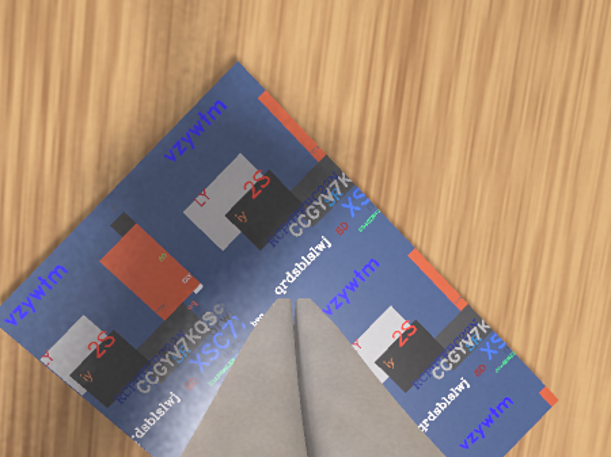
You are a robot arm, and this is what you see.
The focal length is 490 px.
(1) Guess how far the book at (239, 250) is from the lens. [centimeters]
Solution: About 22.5 centimeters.
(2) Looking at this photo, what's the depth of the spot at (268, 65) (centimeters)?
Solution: About 24.1 centimeters.
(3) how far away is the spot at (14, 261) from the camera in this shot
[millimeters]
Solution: About 216 millimeters.
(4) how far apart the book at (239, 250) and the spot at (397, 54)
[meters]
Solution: About 0.123 meters.
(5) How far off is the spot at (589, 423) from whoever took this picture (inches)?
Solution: About 11.2 inches.
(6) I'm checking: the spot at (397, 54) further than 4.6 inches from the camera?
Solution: Yes.
